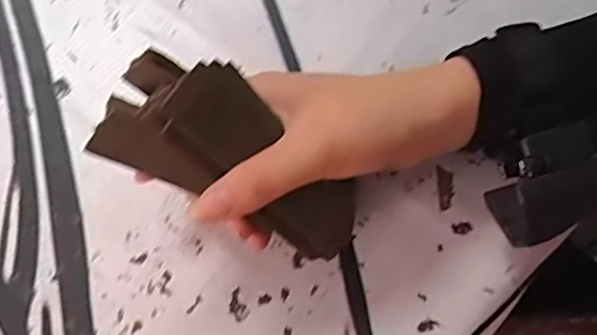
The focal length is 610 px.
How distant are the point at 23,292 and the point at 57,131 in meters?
0.092

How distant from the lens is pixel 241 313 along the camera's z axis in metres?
0.318

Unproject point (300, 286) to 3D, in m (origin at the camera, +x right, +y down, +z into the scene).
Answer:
(0.001, 0.062, 0.320)

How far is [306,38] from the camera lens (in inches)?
14.33

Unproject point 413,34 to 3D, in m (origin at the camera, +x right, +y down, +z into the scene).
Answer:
(0.069, -0.079, 0.365)

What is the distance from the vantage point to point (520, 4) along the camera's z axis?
14.55 inches

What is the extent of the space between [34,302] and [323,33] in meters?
0.218

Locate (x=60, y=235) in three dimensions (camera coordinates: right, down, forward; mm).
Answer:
(-129, 37, 337)

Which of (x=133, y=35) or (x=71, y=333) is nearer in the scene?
(x=71, y=333)

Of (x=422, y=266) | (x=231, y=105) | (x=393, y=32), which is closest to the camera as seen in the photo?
(x=231, y=105)

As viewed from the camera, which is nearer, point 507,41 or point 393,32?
point 507,41

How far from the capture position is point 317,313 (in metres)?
0.315

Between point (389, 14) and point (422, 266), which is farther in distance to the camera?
point (389, 14)

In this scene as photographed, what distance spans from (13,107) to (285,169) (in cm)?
19.7

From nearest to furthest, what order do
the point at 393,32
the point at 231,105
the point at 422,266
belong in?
1. the point at 231,105
2. the point at 422,266
3. the point at 393,32

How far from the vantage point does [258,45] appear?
364mm

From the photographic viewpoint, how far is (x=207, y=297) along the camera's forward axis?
1.056ft

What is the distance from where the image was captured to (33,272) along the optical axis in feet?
1.090

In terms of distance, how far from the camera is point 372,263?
0.321m

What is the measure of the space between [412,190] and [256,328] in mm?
110

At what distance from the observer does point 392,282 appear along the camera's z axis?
0.317 meters

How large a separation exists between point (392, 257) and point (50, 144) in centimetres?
20.4

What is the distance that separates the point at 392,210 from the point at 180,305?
122 millimetres
